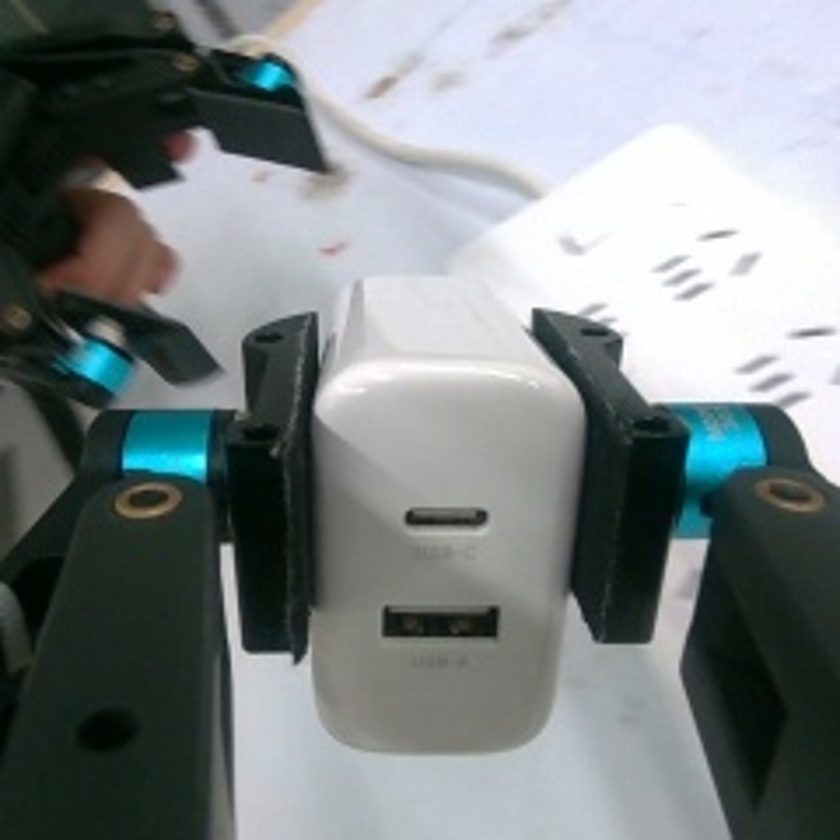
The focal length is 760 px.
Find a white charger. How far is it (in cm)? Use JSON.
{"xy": [449, 414], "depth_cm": 9.0}
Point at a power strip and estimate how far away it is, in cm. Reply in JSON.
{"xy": [659, 250], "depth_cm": 21.5}
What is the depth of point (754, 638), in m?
0.07
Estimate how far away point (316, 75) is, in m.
0.45
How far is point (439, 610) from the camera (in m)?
0.10
